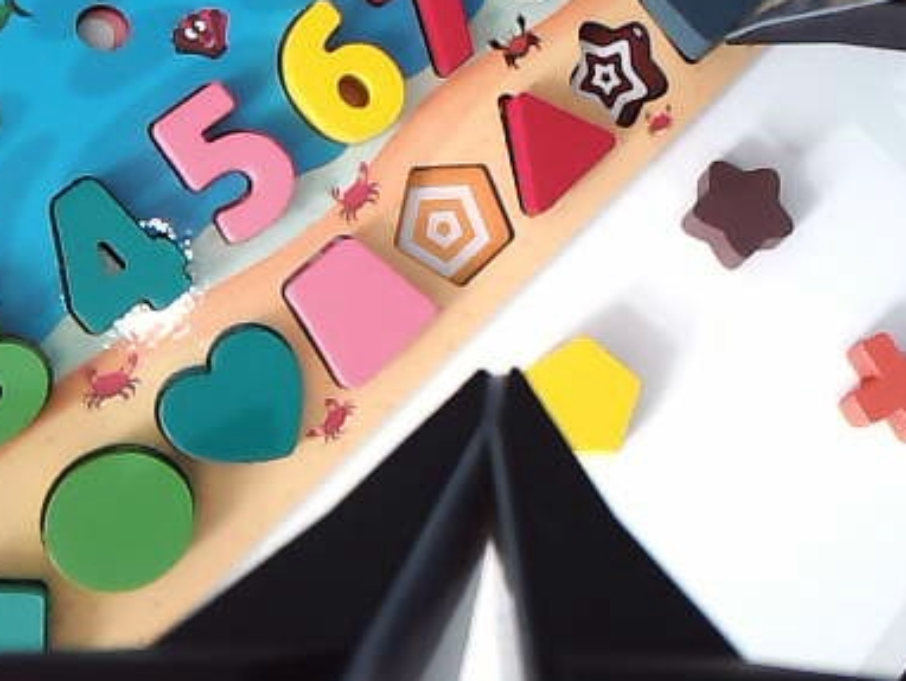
Q: width of the star cut-out @ (736, 214)?
A: 0.032 m
Q: Find the depth of the star cut-out @ (736, 214).
A: 0.336 m
